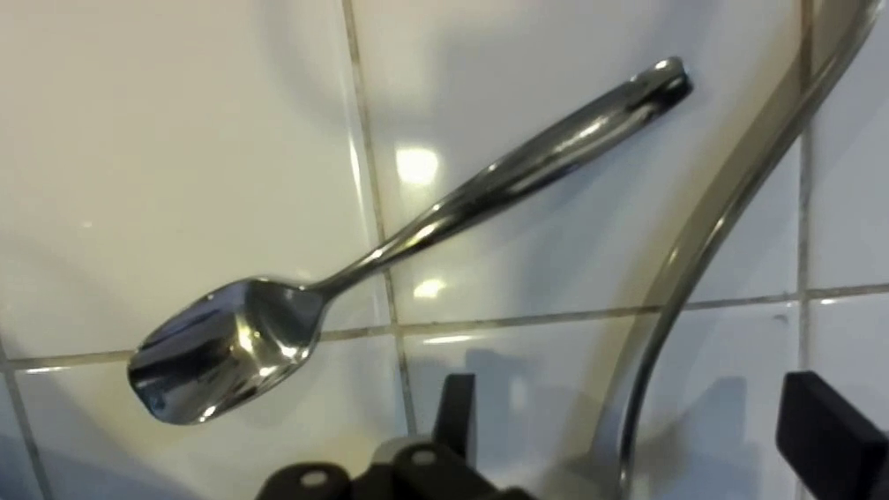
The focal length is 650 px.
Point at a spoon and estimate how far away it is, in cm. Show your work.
Location: (489, 187)
Edges: (136, 395), (594, 159)
Apparent span = √((594 - 136)² + (395 - 159)²) = 515 px
Physical span ≈ 13.4 cm
Depth = focal length · physical span / apparent span = 650 · 13.4 / 515 = 16.9 cm
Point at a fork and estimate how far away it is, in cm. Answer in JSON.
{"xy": [695, 269], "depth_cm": 17.7}
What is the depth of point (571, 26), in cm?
16.3
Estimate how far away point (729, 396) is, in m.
0.19
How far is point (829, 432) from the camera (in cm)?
13.7
